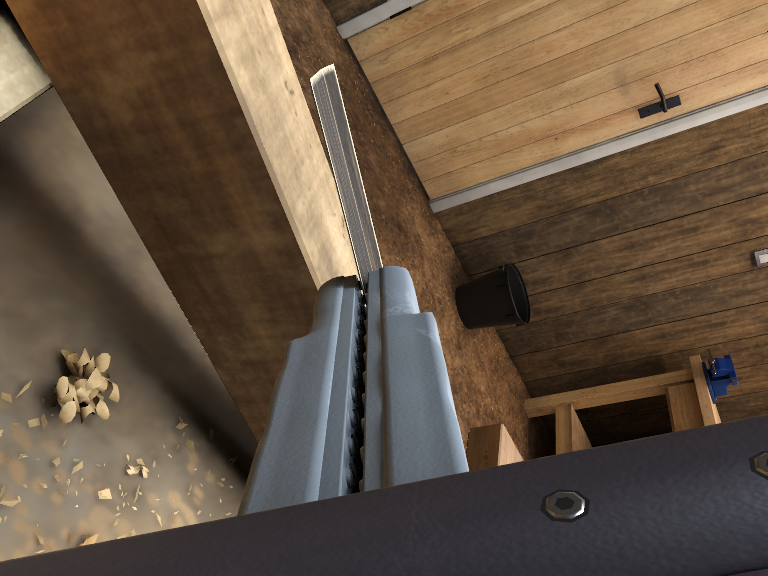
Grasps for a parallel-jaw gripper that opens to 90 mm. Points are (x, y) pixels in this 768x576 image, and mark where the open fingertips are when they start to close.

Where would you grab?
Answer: [[60, 327], [92, 447]]

